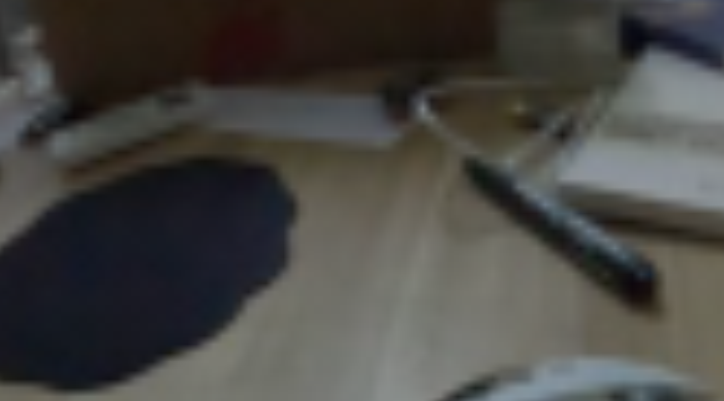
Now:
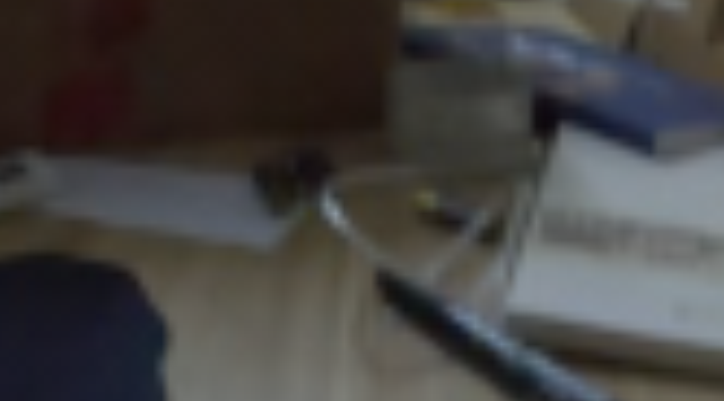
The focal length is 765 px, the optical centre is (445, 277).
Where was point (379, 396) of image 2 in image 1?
[452, 248]
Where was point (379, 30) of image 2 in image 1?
out of view
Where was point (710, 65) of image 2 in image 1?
out of view
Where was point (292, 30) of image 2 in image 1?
out of view
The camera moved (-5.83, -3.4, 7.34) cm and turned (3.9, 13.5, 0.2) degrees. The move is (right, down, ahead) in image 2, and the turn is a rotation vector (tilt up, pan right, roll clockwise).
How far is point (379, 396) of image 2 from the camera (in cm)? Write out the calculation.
In image 1: (452, 248)
Lens distortion: small
With the camera's turn undone = (452, 248) rotated by (-3.9, -13.5, -0.2) degrees = (269, 301)
Parallax in x = 269 - 379 = -110 px
Pixels from centre = 269 - 445 = -176 px
Depth = (focal length × move right - pixels from centre × move ahead) / parallax = (765 × (-5.83) - (-176) × 7.34) / (-110) = (-4459.95 - (-1291.84)) / (-110) = -3168.11 / (-110) = 28.8 cm
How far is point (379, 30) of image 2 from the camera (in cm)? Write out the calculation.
In image 1: out of view, so can't triangulate
Depth by eye ≈ 49.7 cm
